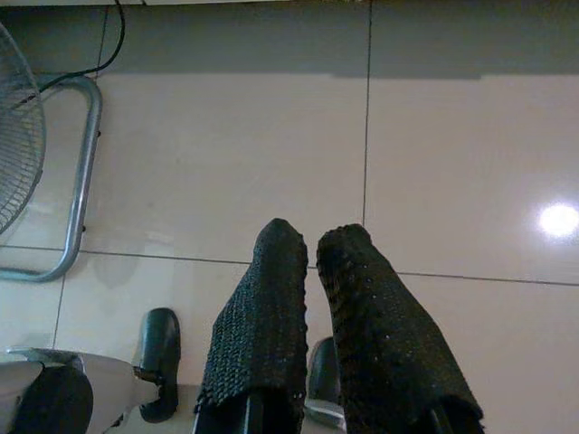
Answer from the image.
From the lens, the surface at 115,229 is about 71.4 centimeters away.
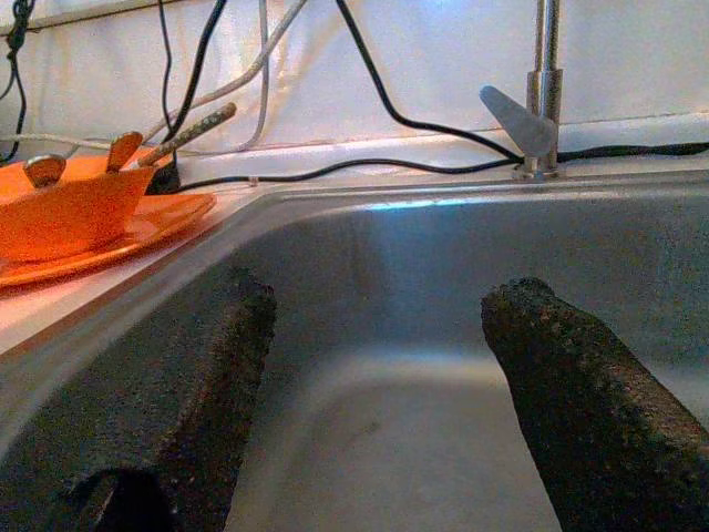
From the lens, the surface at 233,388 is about 7.4 centimeters away.
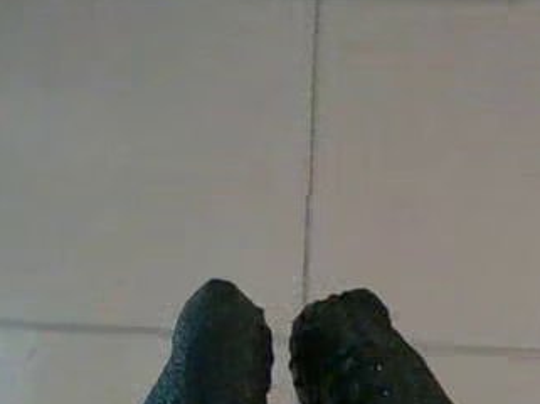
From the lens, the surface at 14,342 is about 66.3 centimeters away.
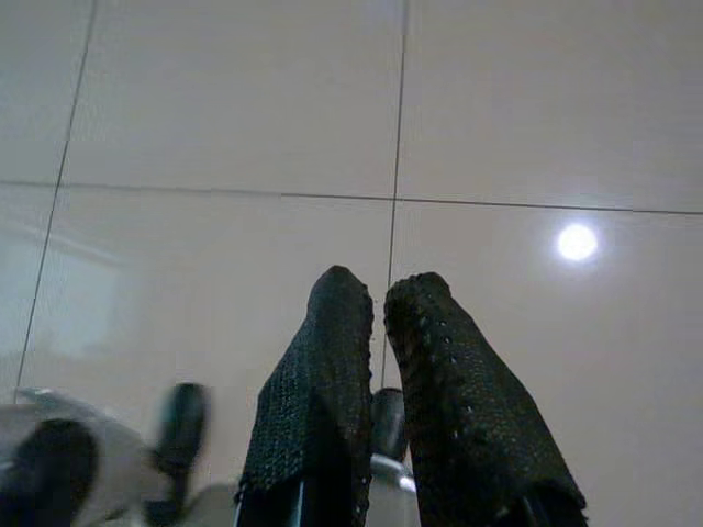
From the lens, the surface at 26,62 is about 83.1 centimeters away.
